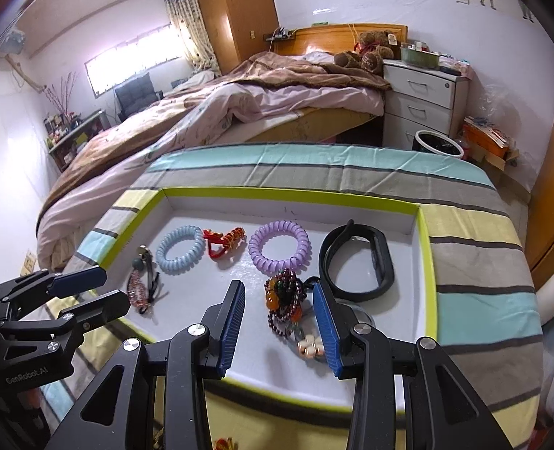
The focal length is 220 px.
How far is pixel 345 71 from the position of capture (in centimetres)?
96.6

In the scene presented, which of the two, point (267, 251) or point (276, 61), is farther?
point (276, 61)

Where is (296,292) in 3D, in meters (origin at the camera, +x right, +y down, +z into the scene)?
(0.013, 0.043, 0.137)

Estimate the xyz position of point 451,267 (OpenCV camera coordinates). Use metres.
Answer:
(0.148, 0.035, 0.144)

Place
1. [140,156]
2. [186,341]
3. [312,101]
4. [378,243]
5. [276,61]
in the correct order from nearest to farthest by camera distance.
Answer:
[186,341]
[378,243]
[140,156]
[312,101]
[276,61]

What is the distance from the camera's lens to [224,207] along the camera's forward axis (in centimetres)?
23.3

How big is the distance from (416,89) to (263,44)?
178.7cm

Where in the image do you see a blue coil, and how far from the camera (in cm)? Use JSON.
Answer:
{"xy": [181, 247], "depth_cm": 21.2}

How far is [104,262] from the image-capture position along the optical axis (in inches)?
6.99

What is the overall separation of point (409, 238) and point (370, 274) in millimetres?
53

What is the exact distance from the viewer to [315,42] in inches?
57.18

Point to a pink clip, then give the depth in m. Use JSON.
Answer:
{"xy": [139, 289], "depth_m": 0.176}

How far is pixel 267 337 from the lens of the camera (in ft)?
0.455

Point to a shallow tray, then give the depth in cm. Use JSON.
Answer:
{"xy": [426, 242], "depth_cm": 13.2}

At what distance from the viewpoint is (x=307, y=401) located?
82mm

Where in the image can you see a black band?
(355,263)

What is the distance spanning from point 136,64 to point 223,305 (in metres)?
3.094

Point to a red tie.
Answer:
[225, 242]

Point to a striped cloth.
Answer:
(479,242)

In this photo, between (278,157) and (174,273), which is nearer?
(174,273)

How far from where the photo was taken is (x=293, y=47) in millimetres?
1652

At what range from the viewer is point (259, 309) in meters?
0.155

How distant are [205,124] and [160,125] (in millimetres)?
287
